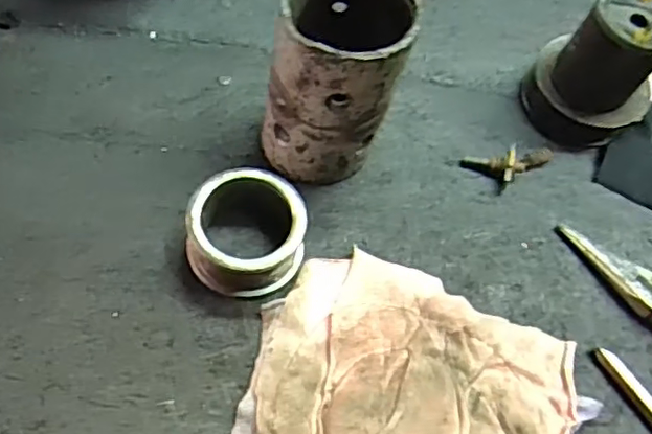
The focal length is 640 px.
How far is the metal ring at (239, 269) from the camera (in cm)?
34.3
